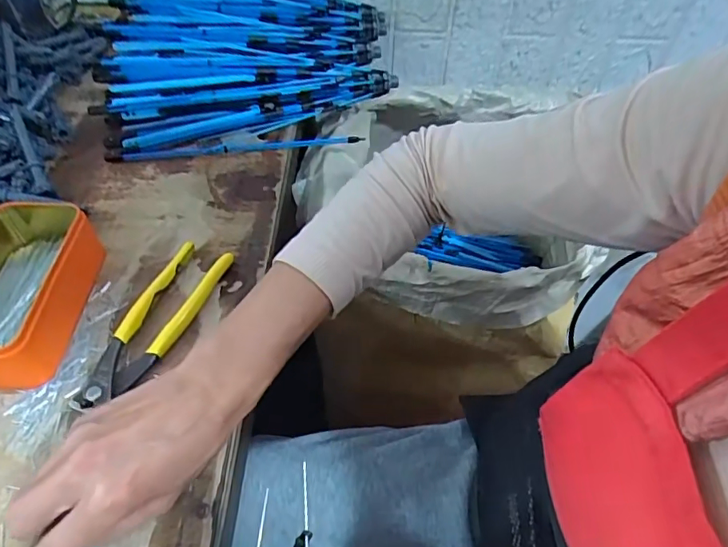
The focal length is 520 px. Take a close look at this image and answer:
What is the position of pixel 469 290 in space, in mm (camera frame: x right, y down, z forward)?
(101, 18, 493)

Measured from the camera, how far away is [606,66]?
2.393 feet

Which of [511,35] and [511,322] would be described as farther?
[511,35]

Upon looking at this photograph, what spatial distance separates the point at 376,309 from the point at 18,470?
345 mm

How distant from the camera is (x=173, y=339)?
0.383 metres

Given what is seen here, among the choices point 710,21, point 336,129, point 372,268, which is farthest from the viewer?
point 710,21

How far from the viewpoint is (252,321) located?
1.067 feet

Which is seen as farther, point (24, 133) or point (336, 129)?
point (336, 129)

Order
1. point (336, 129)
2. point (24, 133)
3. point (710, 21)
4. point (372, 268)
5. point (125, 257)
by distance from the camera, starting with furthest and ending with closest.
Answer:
1. point (710, 21)
2. point (336, 129)
3. point (24, 133)
4. point (125, 257)
5. point (372, 268)

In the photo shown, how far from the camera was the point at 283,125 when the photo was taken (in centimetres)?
54.2

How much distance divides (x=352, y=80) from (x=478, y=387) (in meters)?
0.398

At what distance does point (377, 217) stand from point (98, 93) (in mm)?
407

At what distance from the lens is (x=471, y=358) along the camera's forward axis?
0.633 metres

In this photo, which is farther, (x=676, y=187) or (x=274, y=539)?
(x=274, y=539)

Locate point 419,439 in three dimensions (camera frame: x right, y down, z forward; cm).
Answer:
(4.8, 14.3, 43.3)

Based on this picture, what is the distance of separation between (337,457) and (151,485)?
17.4 cm

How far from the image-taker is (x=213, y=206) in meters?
0.478

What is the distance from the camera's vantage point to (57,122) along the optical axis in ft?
1.736

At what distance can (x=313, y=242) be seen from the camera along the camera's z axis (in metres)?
0.352

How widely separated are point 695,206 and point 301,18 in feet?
1.597

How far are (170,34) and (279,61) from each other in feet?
0.404

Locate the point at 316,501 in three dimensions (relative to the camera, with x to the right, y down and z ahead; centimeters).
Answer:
(-3.6, 17.3, 38.1)

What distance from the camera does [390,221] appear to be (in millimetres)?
362
